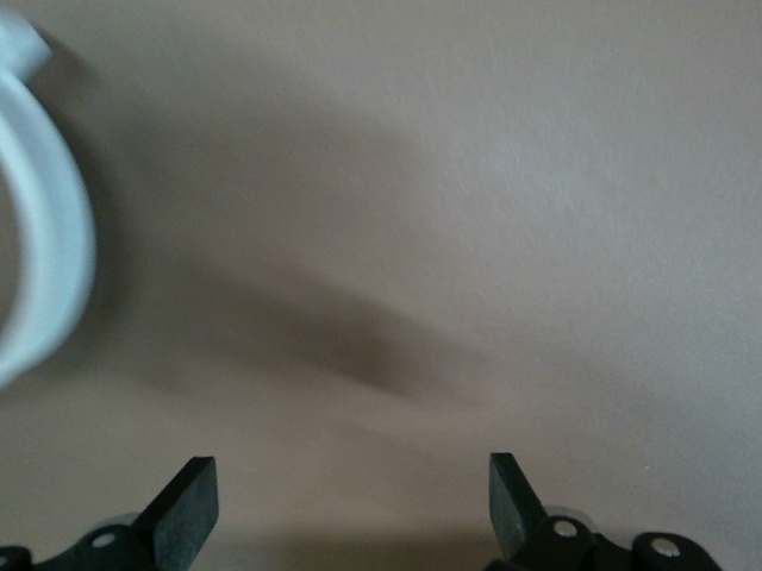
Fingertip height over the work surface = 51 mm.
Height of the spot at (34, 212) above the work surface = 24 mm.
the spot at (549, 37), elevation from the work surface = 0 mm.
